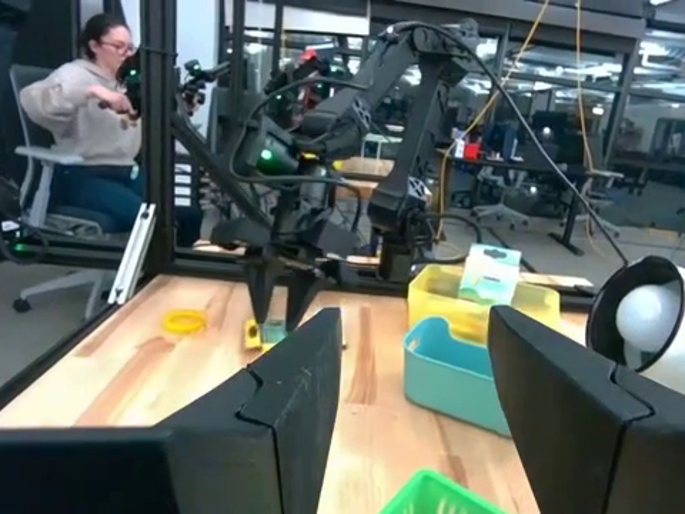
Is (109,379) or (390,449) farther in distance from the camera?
(109,379)

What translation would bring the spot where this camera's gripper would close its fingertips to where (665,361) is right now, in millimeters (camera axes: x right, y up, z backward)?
(220, -60, -215)

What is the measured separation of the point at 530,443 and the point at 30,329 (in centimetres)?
235.6

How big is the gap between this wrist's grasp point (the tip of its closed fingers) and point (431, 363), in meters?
0.339

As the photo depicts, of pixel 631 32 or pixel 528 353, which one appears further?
pixel 631 32

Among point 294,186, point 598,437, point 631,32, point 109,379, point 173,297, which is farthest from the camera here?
point 631,32

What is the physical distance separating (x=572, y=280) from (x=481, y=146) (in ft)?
11.007

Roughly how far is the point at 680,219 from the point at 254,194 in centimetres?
455.3

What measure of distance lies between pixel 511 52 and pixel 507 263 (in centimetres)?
378.7

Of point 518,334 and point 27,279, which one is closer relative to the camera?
point 518,334

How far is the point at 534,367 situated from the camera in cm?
8.1

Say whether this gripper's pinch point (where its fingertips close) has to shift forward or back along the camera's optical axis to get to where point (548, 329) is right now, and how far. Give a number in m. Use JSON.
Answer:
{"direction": "back", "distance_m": 0.020}

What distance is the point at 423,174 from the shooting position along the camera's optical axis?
67.4 centimetres

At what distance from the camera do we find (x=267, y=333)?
0.556m

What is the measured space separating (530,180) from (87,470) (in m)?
4.561

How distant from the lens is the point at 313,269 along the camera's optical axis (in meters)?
0.566

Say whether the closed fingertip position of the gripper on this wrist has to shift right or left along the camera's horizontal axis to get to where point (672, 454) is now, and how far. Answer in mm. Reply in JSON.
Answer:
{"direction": "right", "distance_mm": 17}

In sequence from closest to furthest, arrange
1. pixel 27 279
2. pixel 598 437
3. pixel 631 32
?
pixel 598 437 → pixel 27 279 → pixel 631 32

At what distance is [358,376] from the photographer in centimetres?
50.1

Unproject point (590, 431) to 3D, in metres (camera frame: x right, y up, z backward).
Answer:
(0.036, -0.025, -0.064)

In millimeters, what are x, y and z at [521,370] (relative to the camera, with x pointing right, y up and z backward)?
(34, -22, -86)

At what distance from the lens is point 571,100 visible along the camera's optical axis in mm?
3753

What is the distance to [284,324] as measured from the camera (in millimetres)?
568

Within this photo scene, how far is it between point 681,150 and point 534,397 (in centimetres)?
483.2

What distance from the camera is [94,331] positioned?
0.536m

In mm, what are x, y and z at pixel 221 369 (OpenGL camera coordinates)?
(-123, -116, -492)

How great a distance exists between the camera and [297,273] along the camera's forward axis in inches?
22.68
